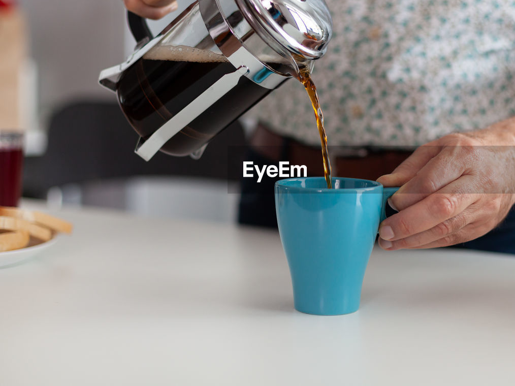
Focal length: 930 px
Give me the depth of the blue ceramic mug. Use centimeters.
71.5cm from the camera.
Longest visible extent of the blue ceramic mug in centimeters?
Best guess, 10.6cm.
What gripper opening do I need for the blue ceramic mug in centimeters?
That'd be about 7.3cm.
